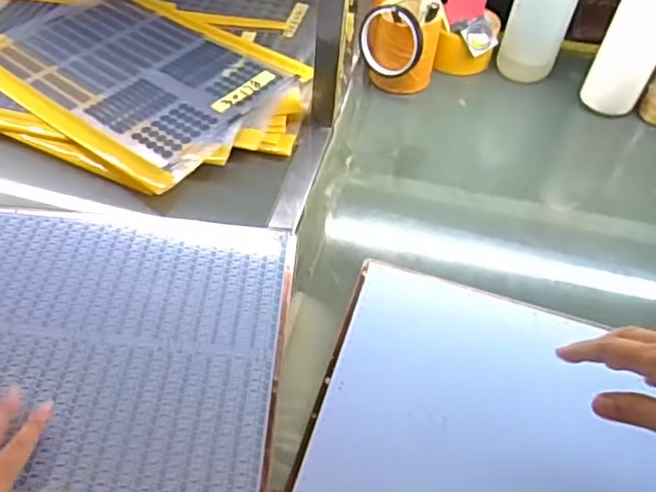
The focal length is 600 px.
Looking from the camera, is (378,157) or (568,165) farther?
(568,165)

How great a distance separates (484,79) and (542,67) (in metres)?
0.076

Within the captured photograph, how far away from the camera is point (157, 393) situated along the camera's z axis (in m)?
0.514

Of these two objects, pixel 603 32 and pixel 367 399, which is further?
pixel 603 32

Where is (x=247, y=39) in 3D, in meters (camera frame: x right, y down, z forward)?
(-0.116, -0.296, 0.843)

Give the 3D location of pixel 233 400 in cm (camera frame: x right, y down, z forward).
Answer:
(-8.2, 13.1, 51.8)

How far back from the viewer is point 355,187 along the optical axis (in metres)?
0.692

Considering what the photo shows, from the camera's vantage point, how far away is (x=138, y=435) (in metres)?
0.489

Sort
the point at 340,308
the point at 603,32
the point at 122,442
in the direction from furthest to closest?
the point at 603,32 > the point at 340,308 > the point at 122,442

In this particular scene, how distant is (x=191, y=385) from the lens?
522mm

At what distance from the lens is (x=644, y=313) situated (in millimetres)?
606

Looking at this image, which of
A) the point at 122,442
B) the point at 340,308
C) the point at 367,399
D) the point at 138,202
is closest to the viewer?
the point at 122,442

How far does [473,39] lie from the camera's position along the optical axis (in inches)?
31.76

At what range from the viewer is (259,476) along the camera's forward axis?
18.85 inches

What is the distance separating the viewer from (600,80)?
0.785m

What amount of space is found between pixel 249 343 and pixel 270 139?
268 mm

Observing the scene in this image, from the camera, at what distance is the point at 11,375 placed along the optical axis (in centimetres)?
50.8

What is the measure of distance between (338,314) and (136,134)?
1.090ft

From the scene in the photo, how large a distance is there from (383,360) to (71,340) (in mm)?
284

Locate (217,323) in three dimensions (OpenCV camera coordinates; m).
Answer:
(-0.106, 0.072, 0.565)

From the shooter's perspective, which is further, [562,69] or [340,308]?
[562,69]

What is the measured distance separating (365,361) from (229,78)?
0.429 m

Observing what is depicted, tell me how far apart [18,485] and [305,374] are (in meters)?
0.245
